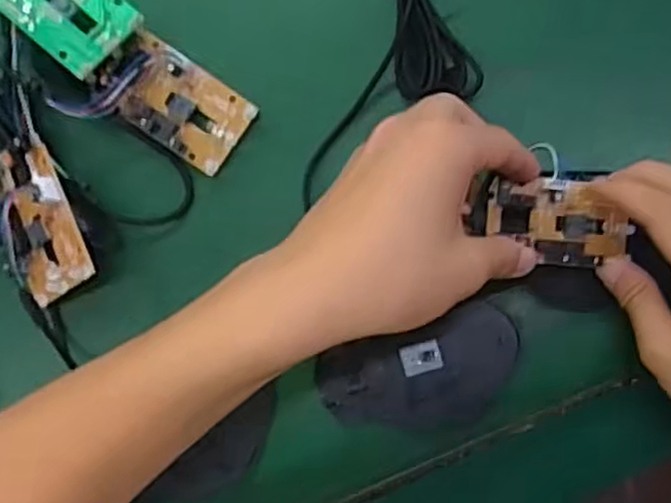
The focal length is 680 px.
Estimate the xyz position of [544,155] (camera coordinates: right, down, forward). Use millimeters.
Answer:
(111, -51, 357)

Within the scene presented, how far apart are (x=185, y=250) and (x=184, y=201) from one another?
0.03m

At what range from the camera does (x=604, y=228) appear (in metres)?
0.35

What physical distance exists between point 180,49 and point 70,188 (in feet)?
0.31

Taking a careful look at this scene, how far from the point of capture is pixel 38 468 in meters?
0.27

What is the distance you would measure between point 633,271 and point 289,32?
0.23 metres

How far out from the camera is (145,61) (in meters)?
0.41

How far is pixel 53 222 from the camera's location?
1.275 ft

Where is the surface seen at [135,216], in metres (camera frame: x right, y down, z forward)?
(-0.101, -0.015, 0.410)

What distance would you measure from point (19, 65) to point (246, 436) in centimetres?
22.1

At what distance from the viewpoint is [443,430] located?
37.2 centimetres

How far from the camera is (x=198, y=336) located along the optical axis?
276mm

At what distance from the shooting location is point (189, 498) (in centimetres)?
38.0

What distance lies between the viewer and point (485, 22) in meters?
0.41

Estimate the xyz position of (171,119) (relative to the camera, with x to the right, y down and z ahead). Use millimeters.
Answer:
(-80, -66, 406)

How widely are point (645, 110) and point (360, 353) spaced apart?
0.23m

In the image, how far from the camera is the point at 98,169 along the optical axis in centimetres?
41.2
